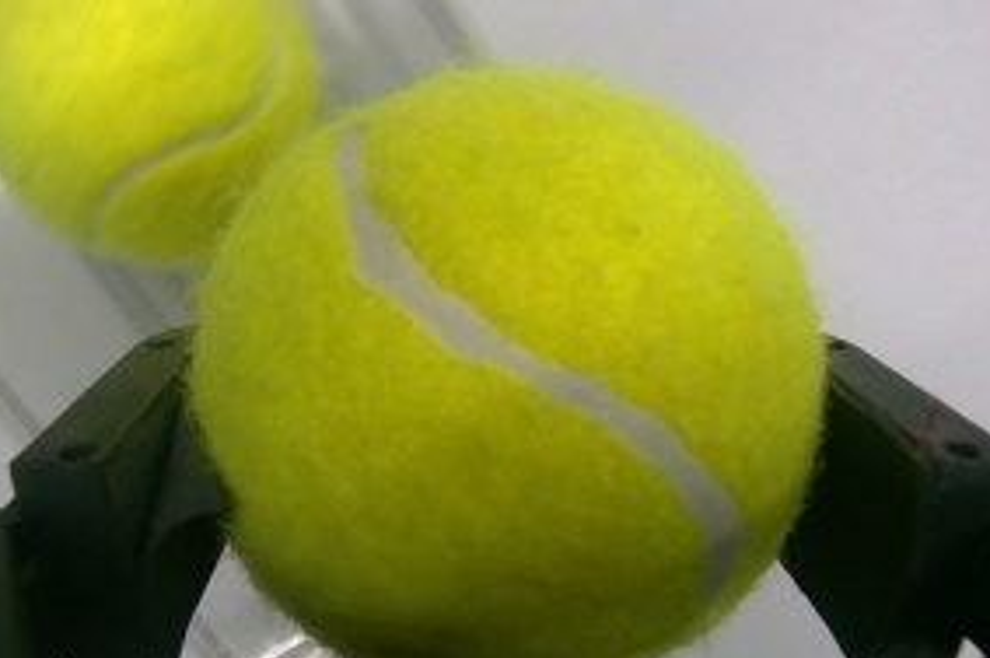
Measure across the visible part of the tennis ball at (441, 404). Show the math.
Actual size ≈ 6.5 cm
Edges: (217, 470), (808, 299)
Size in the image = √((808 − 217)² + (470 − 299)²) = 615 px
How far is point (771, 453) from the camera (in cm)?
7.6
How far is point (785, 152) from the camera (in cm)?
19.5
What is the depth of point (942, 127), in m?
0.20
